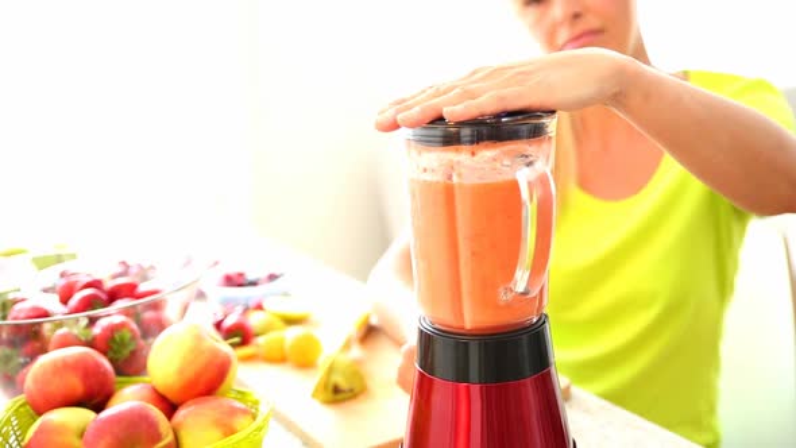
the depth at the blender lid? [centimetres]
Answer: Close to 98.4 cm.
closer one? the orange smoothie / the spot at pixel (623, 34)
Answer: The closer one is the orange smoothie.
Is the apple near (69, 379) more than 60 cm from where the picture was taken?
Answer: yes
